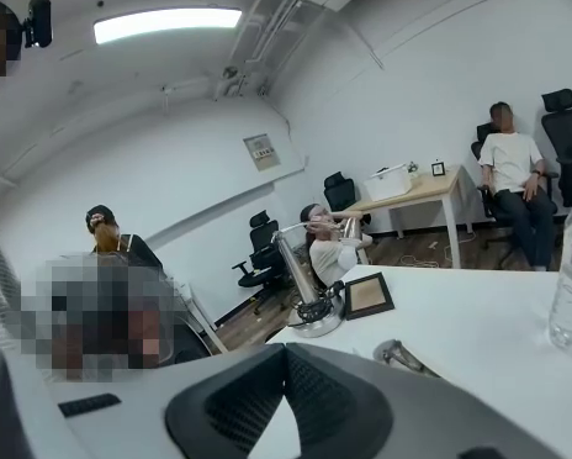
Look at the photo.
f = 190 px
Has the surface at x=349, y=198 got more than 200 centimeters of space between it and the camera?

Yes.

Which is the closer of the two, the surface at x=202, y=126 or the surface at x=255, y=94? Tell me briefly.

The surface at x=202, y=126 is the nearer one.

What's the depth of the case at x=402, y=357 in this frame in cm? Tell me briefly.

Its depth is about 22 centimeters.

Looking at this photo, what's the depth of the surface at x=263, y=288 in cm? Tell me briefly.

It's about 277 centimeters away.

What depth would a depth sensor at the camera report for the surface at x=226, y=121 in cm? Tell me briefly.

Roughly 262 centimeters from the viewpoint.

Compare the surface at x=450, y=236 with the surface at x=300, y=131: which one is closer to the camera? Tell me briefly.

The surface at x=450, y=236, by the look of it.

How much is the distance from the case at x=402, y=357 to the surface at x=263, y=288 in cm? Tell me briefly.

It comes to 271 centimeters.

